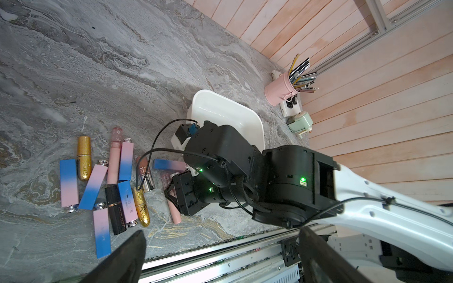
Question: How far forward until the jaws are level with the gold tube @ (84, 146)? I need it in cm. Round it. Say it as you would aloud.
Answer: Eighteen centimetres

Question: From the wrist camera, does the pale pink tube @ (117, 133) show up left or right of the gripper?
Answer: Left

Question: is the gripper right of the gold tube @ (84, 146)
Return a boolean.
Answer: True

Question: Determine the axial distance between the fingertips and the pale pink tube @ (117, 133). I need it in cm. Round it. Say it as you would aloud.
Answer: Twenty-two centimetres

